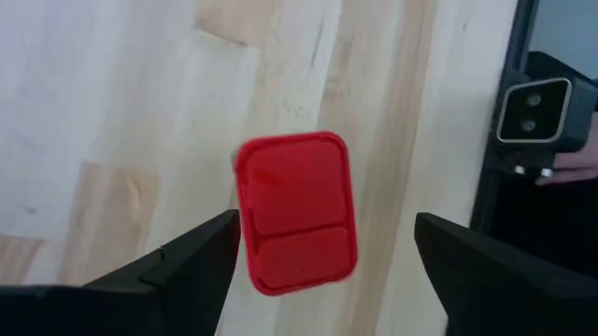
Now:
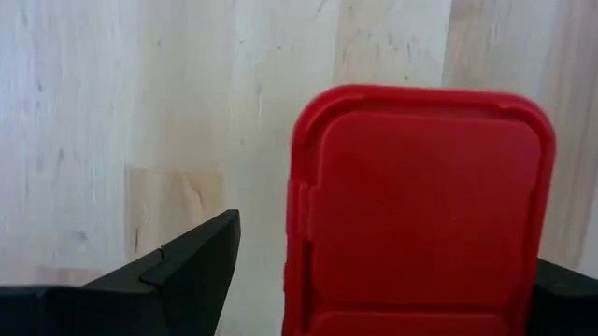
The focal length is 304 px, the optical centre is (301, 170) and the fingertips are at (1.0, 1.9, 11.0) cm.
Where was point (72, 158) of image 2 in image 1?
[37, 149]
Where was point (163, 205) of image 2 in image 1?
[108, 193]
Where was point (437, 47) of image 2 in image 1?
[313, 113]
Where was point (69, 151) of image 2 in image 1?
[35, 143]
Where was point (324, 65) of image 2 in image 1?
[241, 113]
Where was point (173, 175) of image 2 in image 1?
[120, 171]
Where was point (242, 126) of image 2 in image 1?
[179, 144]
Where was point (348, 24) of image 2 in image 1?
[260, 92]
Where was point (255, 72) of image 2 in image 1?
[193, 111]
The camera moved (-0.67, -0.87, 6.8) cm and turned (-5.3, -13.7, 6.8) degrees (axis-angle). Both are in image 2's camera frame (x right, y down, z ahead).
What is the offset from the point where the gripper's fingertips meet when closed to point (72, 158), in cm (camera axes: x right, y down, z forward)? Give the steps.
Same point in image 1: (37, 149)
Lens distortion: small
Without the rotation = (37, 149) rotated by (5.3, 13.7, -6.8) degrees = (141, 149)
Parallax in x = 141 - 72 = 69 px
Pixels from centre = 141 - 301 = -160 px
Depth = (focal length * move right - pixels from centre * move ahead) / parallax = (304 * (-0.67) - (-160) * 6.8) / 69 = (-203.68 - (-1088)) / 69 = 884.32 / 69 = 12.8 cm
Right of the camera: about -9.8 cm
Down from the camera: about -0.5 cm
Offset = (right, down, depth) - fingertips = (-9.8, -0.5, 12.8) - (1.0, 1.9, 11.0) = (-10.8, -2.4, 1.8) cm
Would the fingertips close on that exact spot? no
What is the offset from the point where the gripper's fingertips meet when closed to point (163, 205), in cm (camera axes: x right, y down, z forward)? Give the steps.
Same point in image 1: (108, 193)
Lens distortion: small
Without the rotation = (108, 193) rotated by (5.3, 13.7, -6.8) degrees = (201, 180)
Parallax in x = 201 - 163 = 38 px
Pixels from centre = 201 - 301 = -100 px
Depth = (focal length * move right - pixels from centre * move ahead) / parallax = (304 * (-0.67) - (-100) * 6.8) / 38 = (-203.68 - (-680)) / 38 = 476.32 / 38 = 12.5 cm
Right of the camera = (x - centre x) * depth / focal length = (163 - 301) * 12.5 / 304 = -5.7 cm
Down from the camera = (y - centre y) * depth / focal length = (205 - 170) * 12.5 / 304 = 1.4 cm
Offset = (right, down, depth) - fingertips = (-5.7, 1.4, 12.5) - (1.0, 1.9, 11.0) = (-6.7, -0.5, 1.5) cm
Would the fingertips close on that exact spot? no
